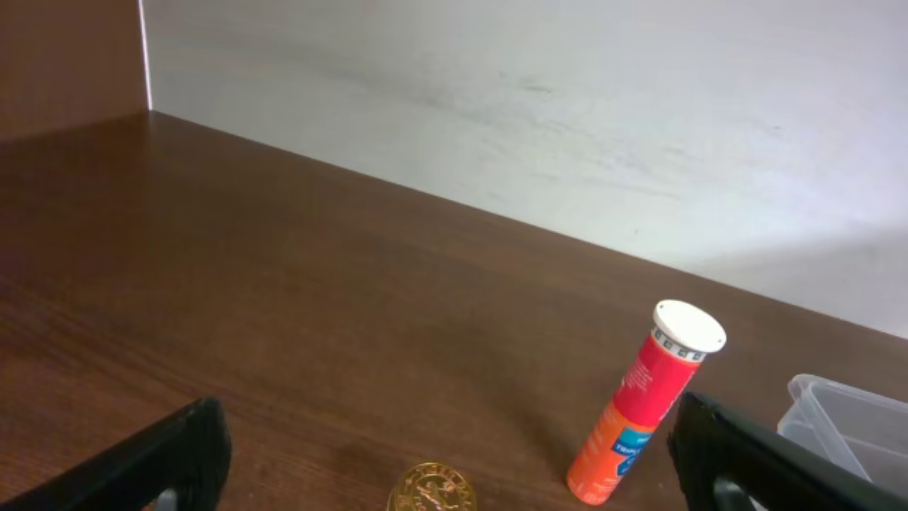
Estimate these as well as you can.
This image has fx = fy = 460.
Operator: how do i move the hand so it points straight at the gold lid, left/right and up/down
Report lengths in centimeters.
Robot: Before approaching the gold lid, the arm must first move 1.2 cm to the left and 16.1 cm down.
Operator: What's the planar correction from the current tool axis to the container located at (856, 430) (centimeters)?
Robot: The planar move that aligns the end effector with the container located at (856, 430) is 24.5 cm to the right and 14.6 cm down.
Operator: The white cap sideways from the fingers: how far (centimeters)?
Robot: In the left-right direction, the white cap is displaced from the claw by 10.9 cm to the right.
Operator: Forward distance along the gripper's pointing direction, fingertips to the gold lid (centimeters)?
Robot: The along-axis distance from the fingertips to the gold lid works out to 10.5 cm.
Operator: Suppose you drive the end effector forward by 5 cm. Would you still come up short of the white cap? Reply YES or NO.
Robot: YES
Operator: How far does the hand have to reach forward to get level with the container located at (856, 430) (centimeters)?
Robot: The approach-axis offset between the TCP and the container located at (856, 430) is 13.3 cm.
